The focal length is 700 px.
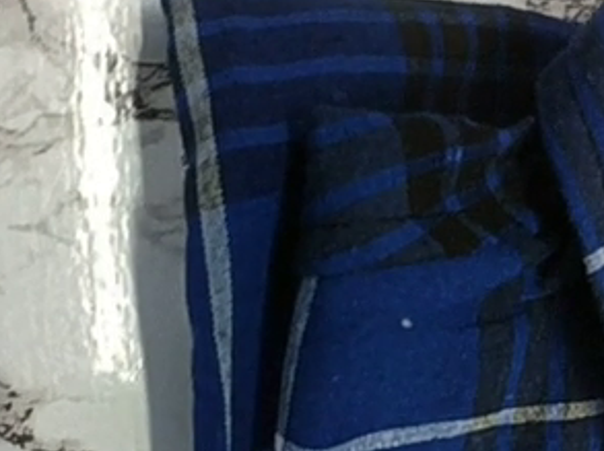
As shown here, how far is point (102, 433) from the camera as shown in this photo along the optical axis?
0.117 m

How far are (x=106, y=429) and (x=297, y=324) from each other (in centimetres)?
4.4

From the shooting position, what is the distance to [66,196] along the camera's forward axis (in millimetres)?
116

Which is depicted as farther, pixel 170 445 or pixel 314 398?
pixel 170 445

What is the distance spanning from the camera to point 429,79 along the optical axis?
119 millimetres

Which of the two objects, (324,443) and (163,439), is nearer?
(324,443)

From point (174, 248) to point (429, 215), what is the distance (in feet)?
0.157

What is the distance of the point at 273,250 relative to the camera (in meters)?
0.104

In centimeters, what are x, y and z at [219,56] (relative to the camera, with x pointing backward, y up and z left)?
(-10.3, 2.5, 1.3)

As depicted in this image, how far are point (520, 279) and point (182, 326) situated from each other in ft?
0.196

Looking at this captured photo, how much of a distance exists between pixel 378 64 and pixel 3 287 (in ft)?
0.240

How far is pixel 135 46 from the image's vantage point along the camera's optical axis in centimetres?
12.1

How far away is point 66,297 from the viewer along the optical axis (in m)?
0.116

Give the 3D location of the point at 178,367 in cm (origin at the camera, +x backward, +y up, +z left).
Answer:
(-12.4, -2.5, 2.3)

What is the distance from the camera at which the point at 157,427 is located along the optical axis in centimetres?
12.2

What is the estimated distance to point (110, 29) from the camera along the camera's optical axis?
119 mm

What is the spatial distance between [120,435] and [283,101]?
2.57 inches

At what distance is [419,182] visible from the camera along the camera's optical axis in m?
0.099

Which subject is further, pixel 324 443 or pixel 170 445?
pixel 170 445

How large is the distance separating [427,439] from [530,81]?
0.238ft

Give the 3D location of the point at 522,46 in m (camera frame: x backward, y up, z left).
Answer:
(-0.131, 0.036, -0.043)
